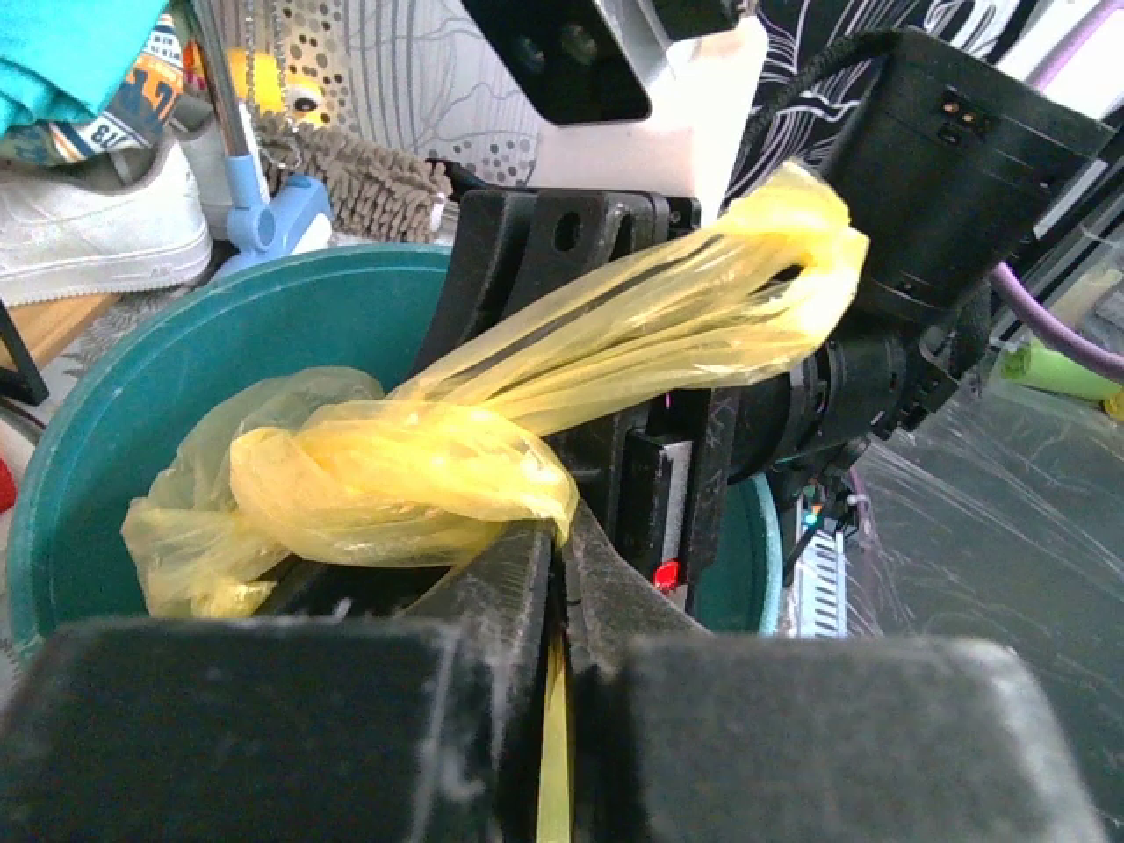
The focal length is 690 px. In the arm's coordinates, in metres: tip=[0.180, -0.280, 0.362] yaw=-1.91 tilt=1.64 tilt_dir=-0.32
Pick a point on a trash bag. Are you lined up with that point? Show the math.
Trash bag: at (322, 469)
Going straight down, the gripper lands at: (553, 504)
Error right in the image ≈ -0.046 m
Error up in the image ≈ -0.011 m, after correcting for the viewing angle (in raw pixels, the point is above the landing spot)
Image right, in the arm's axes = (cos(yaw), sin(yaw)) = (cos(-1.91), sin(-1.91)) = (-0.333, -0.943)
Image up, in the arm's axes = (-sin(yaw), cos(yaw)) = (0.943, -0.333)
Move = error right × image right + error up × image up = -0.046 × (-0.333, -0.943) + (-0.011) × (0.943, -0.333) = (0.005, 0.047) m
New position = tip + move = (0.180, -0.280) + (0.005, 0.047) = (0.185, -0.233) m
Distance to move = √(0.005² + 0.047²) = 0.047 m
Lined up (within 0.02 m)? 0.047 ≥ 0.02, so no
